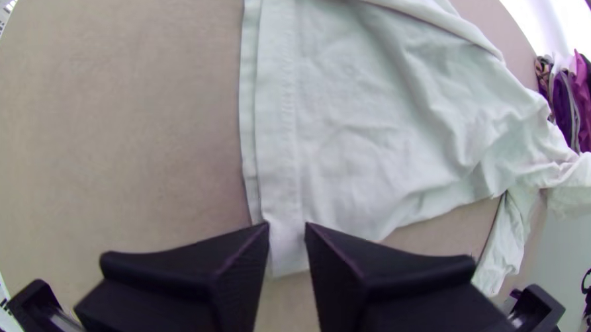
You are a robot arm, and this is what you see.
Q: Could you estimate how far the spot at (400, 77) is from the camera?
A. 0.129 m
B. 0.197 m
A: A
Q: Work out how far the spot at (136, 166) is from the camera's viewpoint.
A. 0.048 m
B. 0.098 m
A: B
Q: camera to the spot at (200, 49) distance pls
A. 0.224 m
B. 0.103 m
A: B
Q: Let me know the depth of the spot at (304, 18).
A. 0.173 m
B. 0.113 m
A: B
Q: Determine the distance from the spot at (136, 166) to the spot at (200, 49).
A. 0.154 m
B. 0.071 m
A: B
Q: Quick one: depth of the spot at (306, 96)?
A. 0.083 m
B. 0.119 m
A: B
